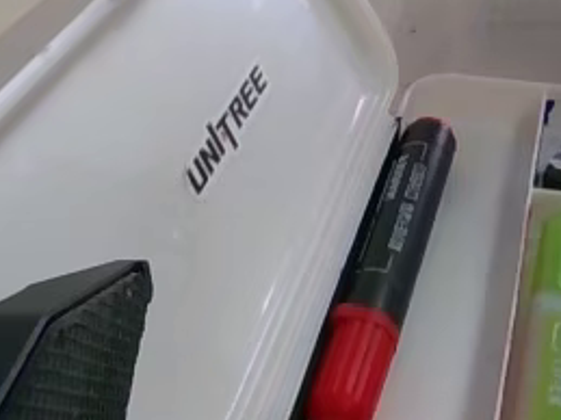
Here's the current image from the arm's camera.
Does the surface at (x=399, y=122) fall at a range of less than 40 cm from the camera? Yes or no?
Yes
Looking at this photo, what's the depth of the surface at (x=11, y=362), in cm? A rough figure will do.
7 cm
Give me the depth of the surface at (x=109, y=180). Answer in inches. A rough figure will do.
8 in
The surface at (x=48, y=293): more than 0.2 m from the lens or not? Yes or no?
No
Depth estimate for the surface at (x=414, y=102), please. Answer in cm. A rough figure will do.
32 cm
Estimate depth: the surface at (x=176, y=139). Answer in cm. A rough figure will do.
21 cm
